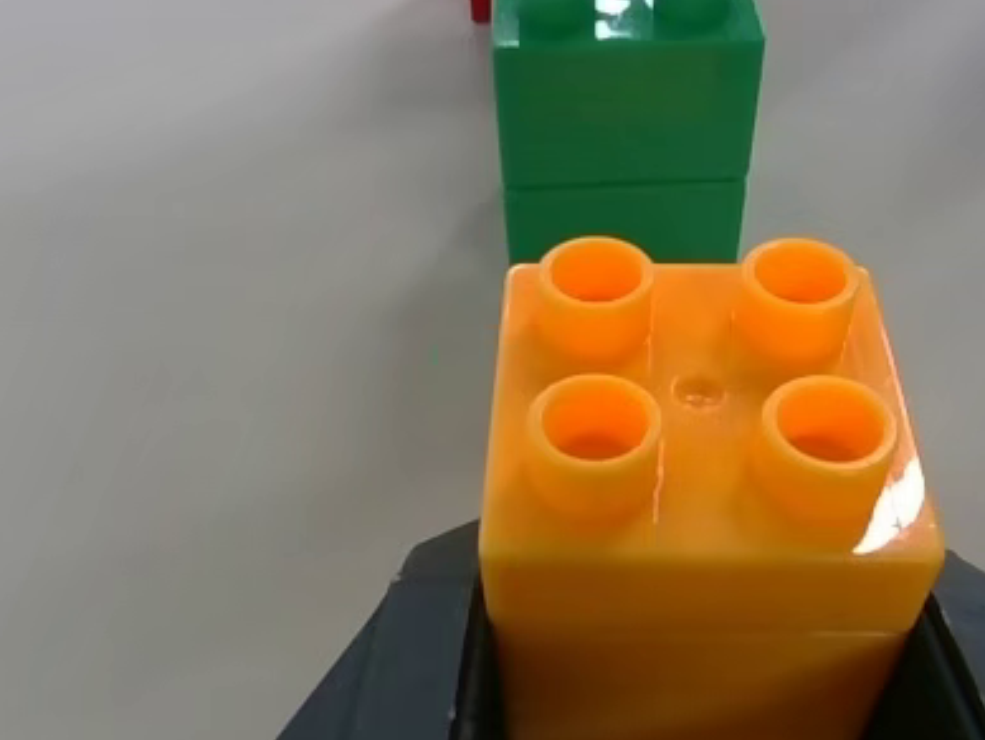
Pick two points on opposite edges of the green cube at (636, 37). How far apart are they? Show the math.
Physical size ≈ 3.0 cm
Opposite edges: (495, 44), (763, 32)
Size in pixels = sqrt((763 - 495)^2 + (44 - 32)^2) = 268 px
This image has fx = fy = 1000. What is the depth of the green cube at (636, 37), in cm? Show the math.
Distance from the camera = focal length * physical size / size in pixels = 1000 * 3.0 / 268 = 11.2 cm
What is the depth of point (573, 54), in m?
0.11
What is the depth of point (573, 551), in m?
0.07
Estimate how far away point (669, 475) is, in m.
0.07
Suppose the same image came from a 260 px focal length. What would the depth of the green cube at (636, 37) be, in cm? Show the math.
Distance from the camera = focal length * physical size / size in pixels = 260 * 3.0 / 268 = 2.9 cm
